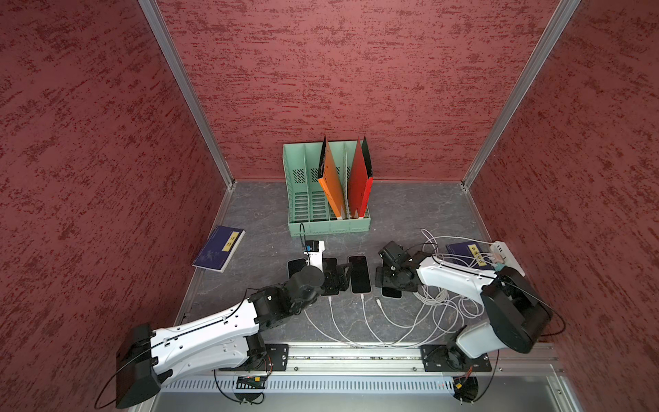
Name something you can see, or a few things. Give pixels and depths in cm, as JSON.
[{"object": "green plastic file organizer", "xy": [311, 212], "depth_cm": 111.2}, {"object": "orange folder", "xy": [329, 181], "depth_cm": 85.8}]
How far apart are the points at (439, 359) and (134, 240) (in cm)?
94.5
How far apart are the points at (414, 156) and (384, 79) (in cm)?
40.1
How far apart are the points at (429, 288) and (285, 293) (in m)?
0.560
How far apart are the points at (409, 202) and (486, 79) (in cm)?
55.1
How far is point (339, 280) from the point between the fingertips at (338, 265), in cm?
9.8
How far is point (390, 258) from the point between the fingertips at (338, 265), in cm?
15.6
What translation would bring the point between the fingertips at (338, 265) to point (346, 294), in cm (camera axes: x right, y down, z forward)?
2.9, 13.4, 13.1
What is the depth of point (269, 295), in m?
0.555
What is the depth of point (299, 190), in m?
1.152
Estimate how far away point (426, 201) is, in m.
1.163
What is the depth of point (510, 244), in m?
0.978
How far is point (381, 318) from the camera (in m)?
0.832
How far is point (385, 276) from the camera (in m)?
0.817
